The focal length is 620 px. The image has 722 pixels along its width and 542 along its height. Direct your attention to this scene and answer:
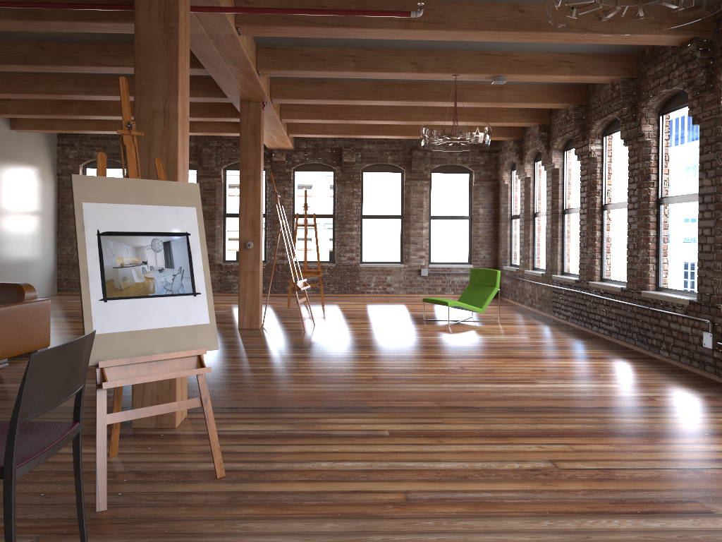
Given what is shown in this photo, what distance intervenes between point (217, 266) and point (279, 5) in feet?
27.8

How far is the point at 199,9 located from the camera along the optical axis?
4871 millimetres

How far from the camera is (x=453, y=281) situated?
13454 millimetres

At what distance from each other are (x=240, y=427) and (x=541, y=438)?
6.39 feet

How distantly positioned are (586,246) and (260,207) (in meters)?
4.52

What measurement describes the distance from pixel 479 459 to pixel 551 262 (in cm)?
703

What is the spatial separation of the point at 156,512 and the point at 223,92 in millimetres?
6529

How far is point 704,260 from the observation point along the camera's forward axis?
5904 millimetres

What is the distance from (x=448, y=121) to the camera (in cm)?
680

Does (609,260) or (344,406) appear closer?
(344,406)

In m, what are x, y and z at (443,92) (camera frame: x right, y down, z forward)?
(1.13, -2.04, 8.55)

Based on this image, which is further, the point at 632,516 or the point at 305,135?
the point at 305,135

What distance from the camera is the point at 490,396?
498 cm

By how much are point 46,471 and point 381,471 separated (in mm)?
1789

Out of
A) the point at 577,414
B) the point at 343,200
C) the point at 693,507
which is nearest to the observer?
the point at 693,507

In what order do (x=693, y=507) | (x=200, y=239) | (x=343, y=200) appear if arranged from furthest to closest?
(x=343, y=200)
(x=200, y=239)
(x=693, y=507)

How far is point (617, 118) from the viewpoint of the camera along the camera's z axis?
26.5 feet

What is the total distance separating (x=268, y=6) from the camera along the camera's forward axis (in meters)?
5.54

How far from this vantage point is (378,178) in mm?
13557

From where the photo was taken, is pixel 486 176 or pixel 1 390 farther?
pixel 486 176

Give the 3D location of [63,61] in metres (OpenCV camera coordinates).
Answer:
(-3.30, -1.99, 6.91)

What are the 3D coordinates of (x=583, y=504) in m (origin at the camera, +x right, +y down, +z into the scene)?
(1.06, 1.25, 2.98)

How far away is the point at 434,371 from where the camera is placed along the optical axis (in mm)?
5909
